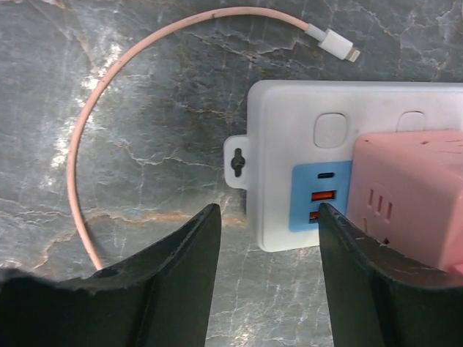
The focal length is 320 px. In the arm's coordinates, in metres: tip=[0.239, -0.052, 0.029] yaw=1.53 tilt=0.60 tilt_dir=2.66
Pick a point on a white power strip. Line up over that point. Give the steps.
White power strip: at (309, 116)
Going straight down, the gripper lands at: (268, 211)
Error right in the picture: about 0.017 m
Error up in the picture: about 0.045 m
Picture right, in the arm's axes = (cos(yaw), sin(yaw)) = (cos(1.53), sin(1.53)) = (0.041, 0.999)
Picture up, in the arm's axes = (-sin(yaw), cos(yaw)) = (-0.999, 0.041)
Move = error right * picture right + error up * picture up = 0.017 * (0.041, 0.999) + 0.045 * (-0.999, 0.041) = (-0.044, 0.019) m
Target = tip + move = (0.239, -0.052) + (-0.044, 0.019) = (0.195, -0.033) m
Length of the move = sqrt((-0.044)^2 + 0.019^2) = 0.048 m
Already lined up (within 0.02 m)? 0.048 >= 0.02, so no
